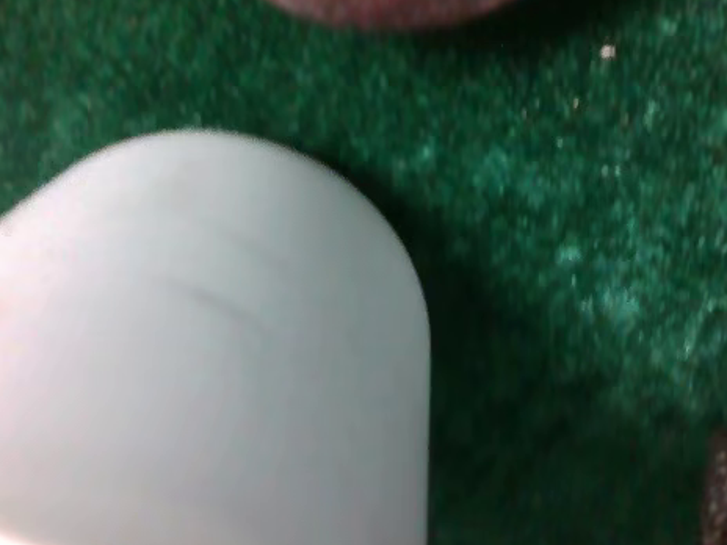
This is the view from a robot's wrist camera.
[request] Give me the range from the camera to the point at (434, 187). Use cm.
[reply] 15.5 cm from the camera.
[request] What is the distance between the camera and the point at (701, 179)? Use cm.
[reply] 15.1 cm.
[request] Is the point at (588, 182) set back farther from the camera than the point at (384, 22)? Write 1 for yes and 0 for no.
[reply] 1
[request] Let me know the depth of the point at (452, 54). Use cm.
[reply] Maybe 14.6 cm.
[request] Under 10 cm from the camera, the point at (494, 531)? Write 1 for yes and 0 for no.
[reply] 0
